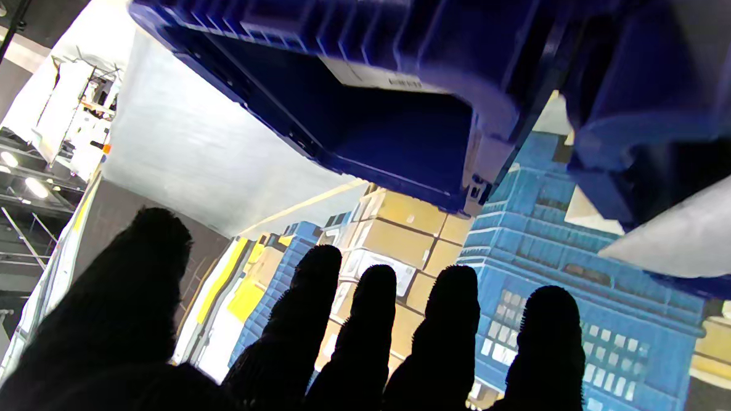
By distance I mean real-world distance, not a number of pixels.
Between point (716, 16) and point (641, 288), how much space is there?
11.17 inches

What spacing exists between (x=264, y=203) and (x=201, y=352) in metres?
0.25

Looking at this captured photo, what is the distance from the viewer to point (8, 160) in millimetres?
3903

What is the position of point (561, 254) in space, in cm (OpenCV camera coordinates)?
(18.8, 4.8, 33.4)

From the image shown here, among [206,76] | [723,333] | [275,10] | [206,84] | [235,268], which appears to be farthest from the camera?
[206,84]

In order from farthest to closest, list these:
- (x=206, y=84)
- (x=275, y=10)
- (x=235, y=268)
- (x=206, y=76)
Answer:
(x=206, y=84), (x=235, y=268), (x=206, y=76), (x=275, y=10)

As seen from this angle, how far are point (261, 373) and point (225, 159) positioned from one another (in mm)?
602

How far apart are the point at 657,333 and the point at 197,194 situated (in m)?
0.68

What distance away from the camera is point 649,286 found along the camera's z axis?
0.984 feet

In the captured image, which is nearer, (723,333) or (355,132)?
(723,333)

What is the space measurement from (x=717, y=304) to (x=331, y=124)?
376 millimetres

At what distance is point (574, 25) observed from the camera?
0.363 ft

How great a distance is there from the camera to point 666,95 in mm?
95

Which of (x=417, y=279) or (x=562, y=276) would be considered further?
(x=417, y=279)

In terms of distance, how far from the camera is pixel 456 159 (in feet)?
1.16

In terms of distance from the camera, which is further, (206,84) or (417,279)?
(206,84)

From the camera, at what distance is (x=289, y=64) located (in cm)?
28.1

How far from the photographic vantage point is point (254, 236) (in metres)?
0.54

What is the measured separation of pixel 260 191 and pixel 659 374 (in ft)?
1.75

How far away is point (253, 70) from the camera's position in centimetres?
24.9

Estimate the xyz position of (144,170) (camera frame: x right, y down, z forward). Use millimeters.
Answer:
(-474, -75, 697)

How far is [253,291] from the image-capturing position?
0.49m

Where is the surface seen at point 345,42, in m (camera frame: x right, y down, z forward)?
(-0.008, -0.062, 0.129)
